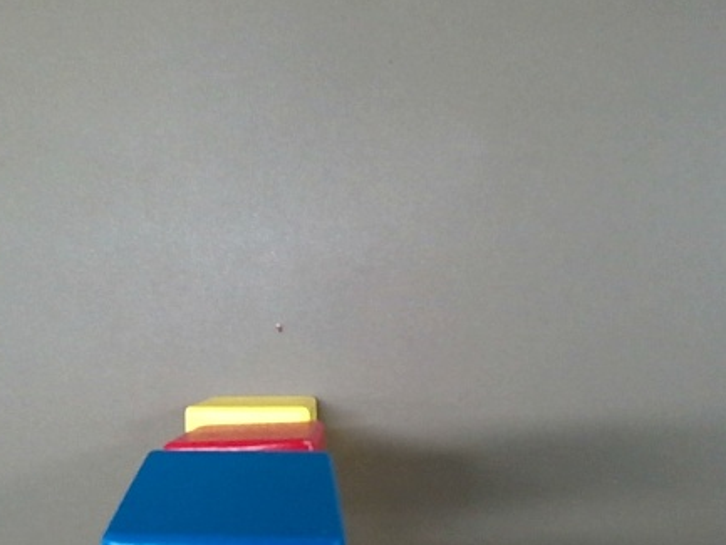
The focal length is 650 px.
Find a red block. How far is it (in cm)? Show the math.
Position in the image: (300, 436)
Edge pixels: (180, 436), (324, 436)
Apparent size = 324 - 180 = 144 px
Physical size ≈ 5.2 cm
Distance = focal length · physical size / apparent size = 650 · 5.2 / 144 = 23.5 cm
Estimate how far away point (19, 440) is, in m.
0.32
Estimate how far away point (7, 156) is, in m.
0.31
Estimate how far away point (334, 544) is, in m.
0.14
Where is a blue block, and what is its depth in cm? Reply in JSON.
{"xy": [223, 542], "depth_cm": 13.5}
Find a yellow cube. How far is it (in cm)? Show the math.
Position in the image: (223, 408)
Edge pixels: (185, 415), (315, 404)
Apparent size = √((315 - 185)² + (415 - 404)²) = 130 px
Physical size ≈ 5.6 cm
Distance = focal length · physical size / apparent size = 650 · 5.6 / 130 = 28.0 cm
